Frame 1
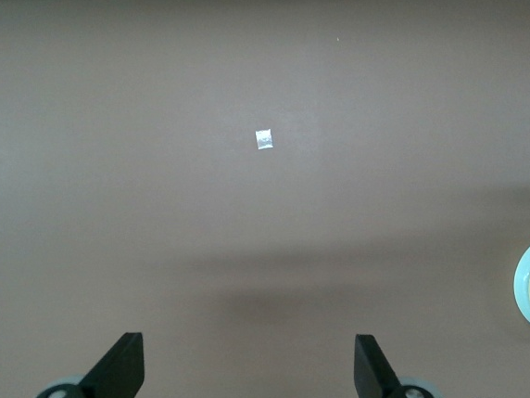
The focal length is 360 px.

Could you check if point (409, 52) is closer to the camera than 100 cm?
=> Yes
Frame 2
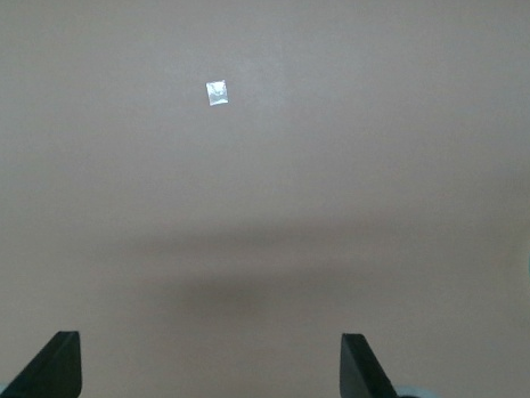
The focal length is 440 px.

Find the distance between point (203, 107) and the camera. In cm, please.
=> About 56.5 cm from the camera.
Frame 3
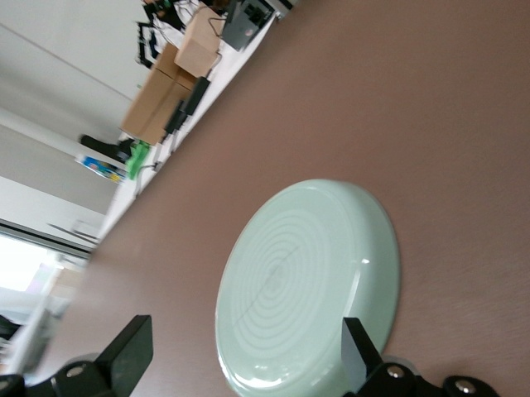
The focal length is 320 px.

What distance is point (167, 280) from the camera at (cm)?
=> Around 47.2 cm.
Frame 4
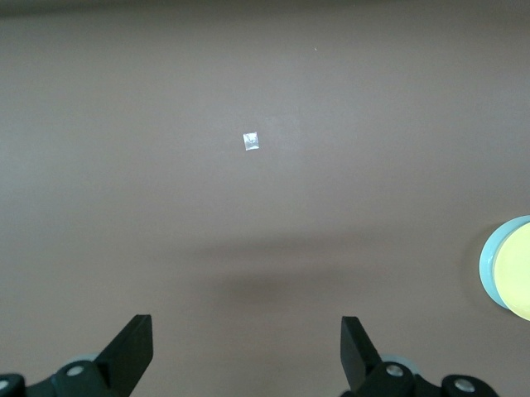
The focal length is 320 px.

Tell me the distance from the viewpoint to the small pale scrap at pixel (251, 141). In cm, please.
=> 57.1 cm or so.
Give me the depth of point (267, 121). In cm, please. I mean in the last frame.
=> It's 56.7 cm away.
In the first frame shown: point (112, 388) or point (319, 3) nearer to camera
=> Point (112, 388) is nearer.
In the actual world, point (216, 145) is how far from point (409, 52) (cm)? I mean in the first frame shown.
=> Just about 33.7 cm.
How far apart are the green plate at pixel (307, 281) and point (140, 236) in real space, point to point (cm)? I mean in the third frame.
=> Straight line: 60.1 cm.
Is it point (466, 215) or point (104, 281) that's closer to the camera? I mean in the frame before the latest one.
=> Closer: point (466, 215)
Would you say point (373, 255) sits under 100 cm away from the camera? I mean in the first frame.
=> Yes
